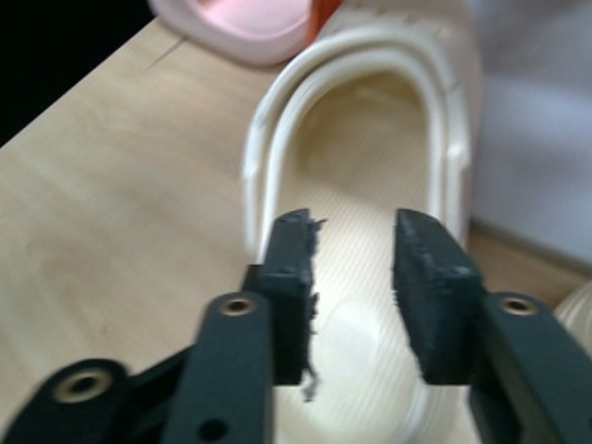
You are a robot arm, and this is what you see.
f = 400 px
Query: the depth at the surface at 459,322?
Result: 75 mm
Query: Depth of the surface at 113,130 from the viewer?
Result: 367 mm
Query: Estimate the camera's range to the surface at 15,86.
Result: 467 mm
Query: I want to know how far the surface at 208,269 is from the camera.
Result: 255 mm
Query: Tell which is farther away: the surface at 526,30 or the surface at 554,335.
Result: the surface at 526,30
